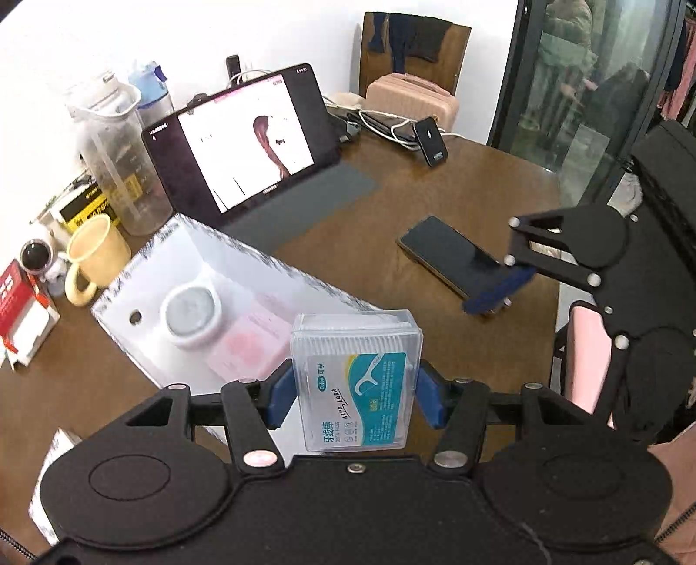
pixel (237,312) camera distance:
36.9 cm.
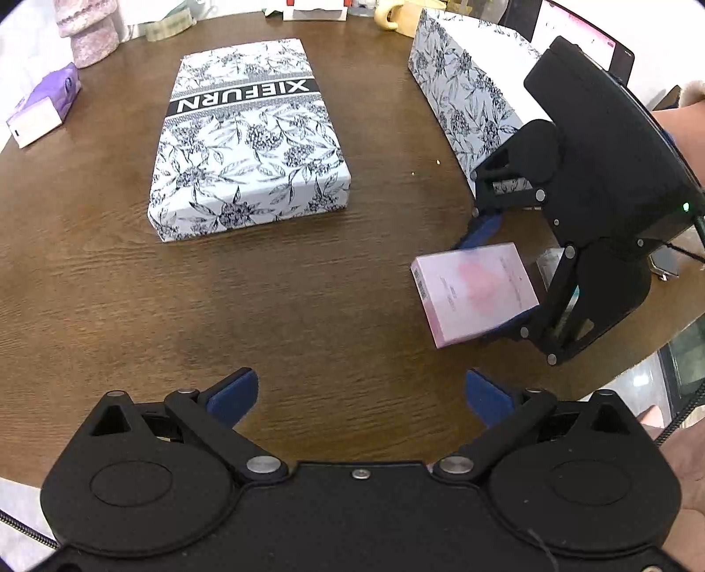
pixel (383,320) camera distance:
23.3 cm.
